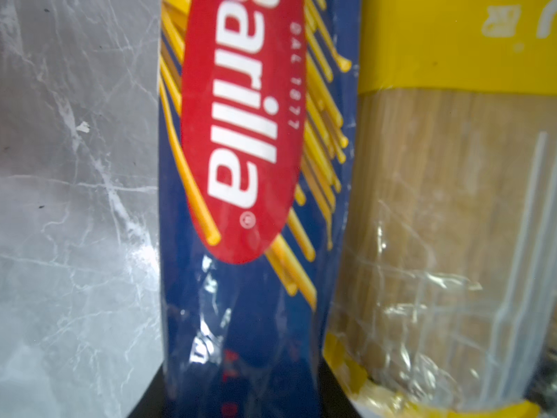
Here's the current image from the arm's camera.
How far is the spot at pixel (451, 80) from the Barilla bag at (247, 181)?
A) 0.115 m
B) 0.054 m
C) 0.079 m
C)
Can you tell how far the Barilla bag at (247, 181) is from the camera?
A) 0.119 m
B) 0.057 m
B)
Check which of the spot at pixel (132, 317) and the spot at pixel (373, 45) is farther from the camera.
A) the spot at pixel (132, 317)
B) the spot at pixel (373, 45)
A)
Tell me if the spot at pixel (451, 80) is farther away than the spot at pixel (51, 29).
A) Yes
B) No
B)
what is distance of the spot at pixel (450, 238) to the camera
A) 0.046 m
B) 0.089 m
B)
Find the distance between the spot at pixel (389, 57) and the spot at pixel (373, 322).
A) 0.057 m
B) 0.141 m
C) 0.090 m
C)
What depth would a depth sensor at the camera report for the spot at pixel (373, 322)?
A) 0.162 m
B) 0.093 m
B)
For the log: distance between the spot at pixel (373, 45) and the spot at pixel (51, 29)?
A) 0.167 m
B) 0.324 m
A)
